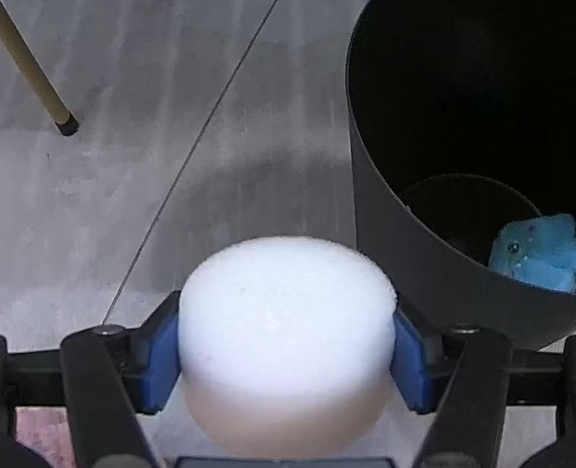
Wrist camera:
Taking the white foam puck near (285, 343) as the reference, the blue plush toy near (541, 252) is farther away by 333 mm.
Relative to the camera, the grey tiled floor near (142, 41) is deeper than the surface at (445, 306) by 371 mm.
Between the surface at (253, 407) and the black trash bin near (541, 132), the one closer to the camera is the surface at (253, 407).
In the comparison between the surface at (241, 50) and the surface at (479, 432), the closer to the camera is the surface at (479, 432).
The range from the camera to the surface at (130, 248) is 550 mm.
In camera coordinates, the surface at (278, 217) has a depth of 547 mm.
